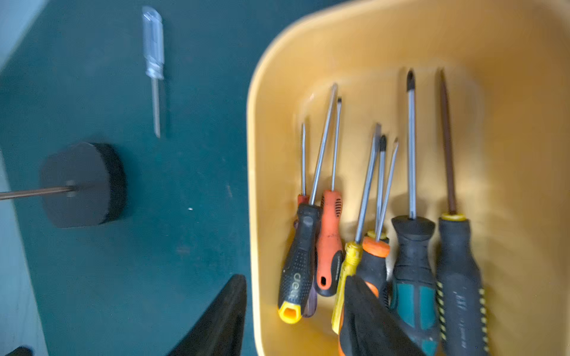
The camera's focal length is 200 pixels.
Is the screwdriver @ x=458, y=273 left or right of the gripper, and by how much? 11.3 centimeters right.
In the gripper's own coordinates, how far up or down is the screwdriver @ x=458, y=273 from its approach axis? 2.9 centimeters down.
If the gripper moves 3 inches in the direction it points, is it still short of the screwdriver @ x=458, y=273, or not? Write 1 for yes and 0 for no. 0
